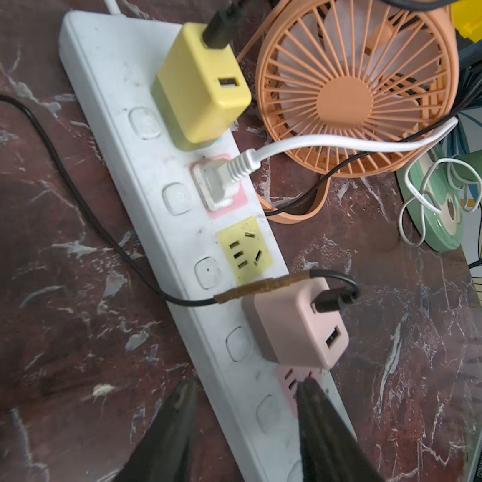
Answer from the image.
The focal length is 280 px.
**Question:** hmm, the yellow plug block at (200, 91)... left of my hand or right?
**Answer:** Left.

**Question:** how much up/down does the arm need to go, in the gripper's frame, to face the yellow plug block at (200, 91) straight on
**Answer:** 8.3 cm up.

**Question:** In gripper-forward terms, how far away is the yellow plug block at (200, 91) from the tips?
**Answer:** 8.5 cm.

